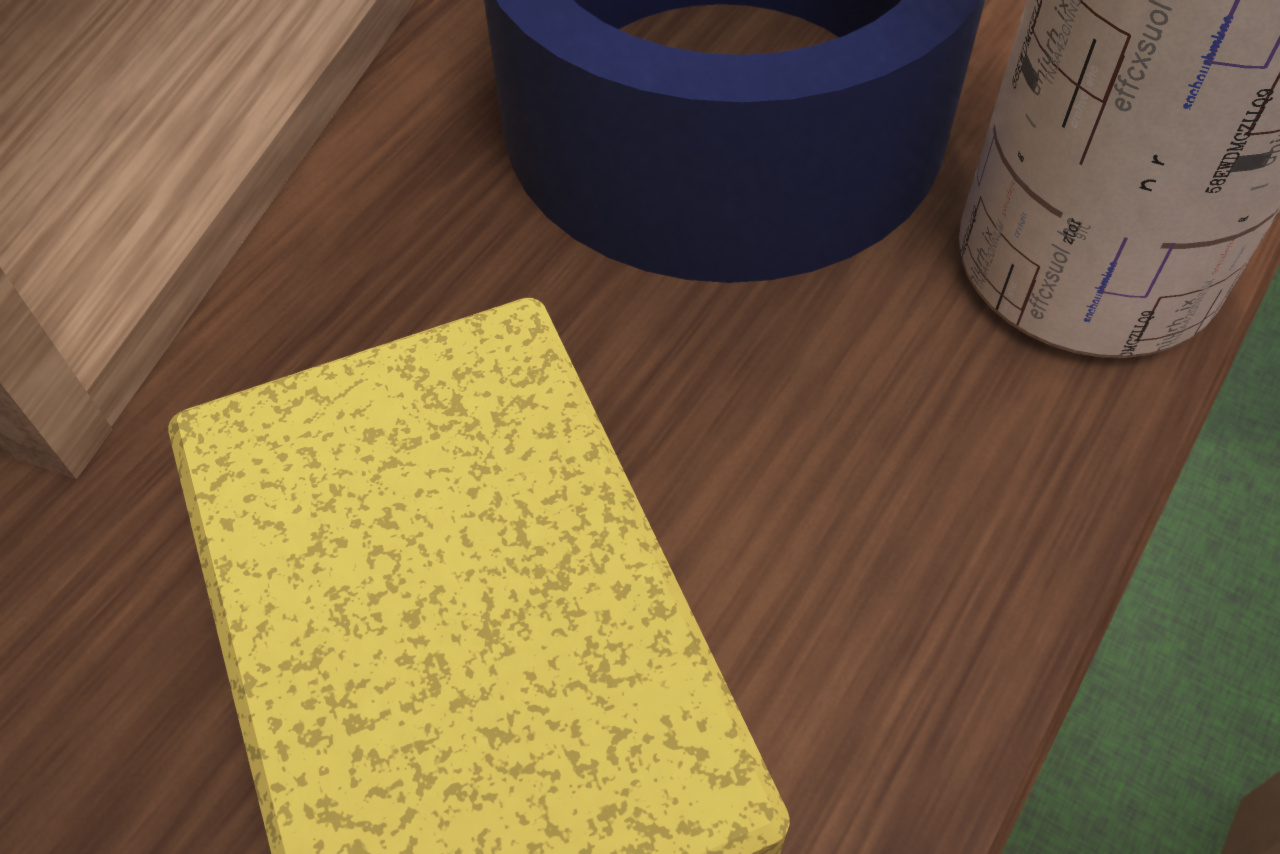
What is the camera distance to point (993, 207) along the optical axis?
0.226m

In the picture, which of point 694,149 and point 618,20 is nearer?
point 694,149

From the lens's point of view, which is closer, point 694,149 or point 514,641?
point 514,641

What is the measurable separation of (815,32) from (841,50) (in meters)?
0.081

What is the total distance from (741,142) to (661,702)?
0.345 feet

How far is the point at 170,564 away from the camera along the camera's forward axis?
0.216 meters

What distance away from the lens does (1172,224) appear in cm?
20.1

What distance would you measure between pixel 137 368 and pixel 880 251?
5.91 inches

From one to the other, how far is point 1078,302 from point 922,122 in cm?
4.5

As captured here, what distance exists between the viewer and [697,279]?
249 millimetres

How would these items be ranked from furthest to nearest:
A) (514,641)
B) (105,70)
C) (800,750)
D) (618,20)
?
(618,20), (105,70), (800,750), (514,641)

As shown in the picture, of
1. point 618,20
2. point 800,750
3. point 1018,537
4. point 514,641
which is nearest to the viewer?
point 514,641

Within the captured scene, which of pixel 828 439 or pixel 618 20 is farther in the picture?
pixel 618 20

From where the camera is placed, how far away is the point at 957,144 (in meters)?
0.270

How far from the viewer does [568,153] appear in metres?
0.235

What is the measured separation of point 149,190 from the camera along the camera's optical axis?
9.79 inches

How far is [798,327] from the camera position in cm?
24.3

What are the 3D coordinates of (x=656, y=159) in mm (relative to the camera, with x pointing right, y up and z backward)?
(3, 49, -224)

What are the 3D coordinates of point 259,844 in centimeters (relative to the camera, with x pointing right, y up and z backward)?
(-5.9, -6.5, -18.9)

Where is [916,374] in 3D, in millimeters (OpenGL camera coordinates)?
(54, 10, -236)

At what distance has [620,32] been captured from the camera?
22.0 centimetres

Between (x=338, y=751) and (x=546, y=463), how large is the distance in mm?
50

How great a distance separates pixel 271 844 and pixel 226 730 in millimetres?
52
